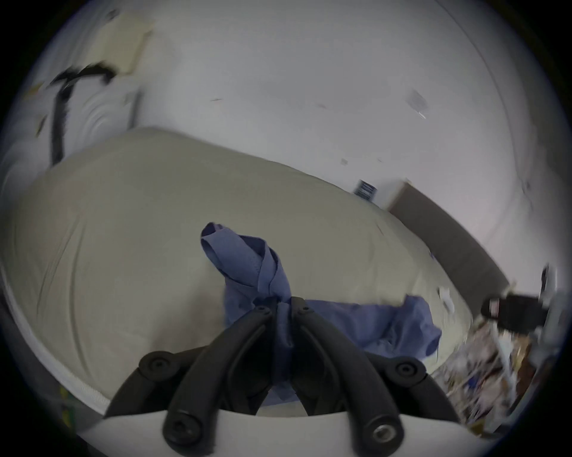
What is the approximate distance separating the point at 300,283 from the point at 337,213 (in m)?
0.457

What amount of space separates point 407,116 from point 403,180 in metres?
0.560

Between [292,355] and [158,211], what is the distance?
381mm

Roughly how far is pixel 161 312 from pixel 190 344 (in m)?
0.060

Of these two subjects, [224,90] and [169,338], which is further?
[224,90]

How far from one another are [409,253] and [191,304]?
0.895 metres

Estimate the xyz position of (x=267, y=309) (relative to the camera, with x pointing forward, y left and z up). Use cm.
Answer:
(9.0, 1.1, -4.6)

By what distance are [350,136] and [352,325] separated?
1.172 meters

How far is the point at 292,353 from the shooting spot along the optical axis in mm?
78

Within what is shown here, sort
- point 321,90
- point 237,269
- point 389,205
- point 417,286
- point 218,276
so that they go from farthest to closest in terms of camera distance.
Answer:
point 389,205 → point 321,90 → point 417,286 → point 218,276 → point 237,269

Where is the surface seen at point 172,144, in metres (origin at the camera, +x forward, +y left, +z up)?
(0.627, 0.551, 0.408)

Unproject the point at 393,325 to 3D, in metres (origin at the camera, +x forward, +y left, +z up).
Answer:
(0.237, -0.197, -0.177)

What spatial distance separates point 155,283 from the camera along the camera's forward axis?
197 mm

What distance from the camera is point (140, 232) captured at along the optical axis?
244 millimetres

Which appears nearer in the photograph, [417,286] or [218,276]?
[218,276]

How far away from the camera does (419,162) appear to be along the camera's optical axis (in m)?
1.121

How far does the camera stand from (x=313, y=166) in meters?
1.129

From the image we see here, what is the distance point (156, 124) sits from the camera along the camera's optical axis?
810 mm

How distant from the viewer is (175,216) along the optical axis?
316 millimetres

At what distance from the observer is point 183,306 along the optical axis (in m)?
0.195

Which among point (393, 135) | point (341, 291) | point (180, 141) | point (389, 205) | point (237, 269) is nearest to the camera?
point (237, 269)

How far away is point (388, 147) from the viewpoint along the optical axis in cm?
105.8

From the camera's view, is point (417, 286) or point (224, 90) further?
point (224, 90)
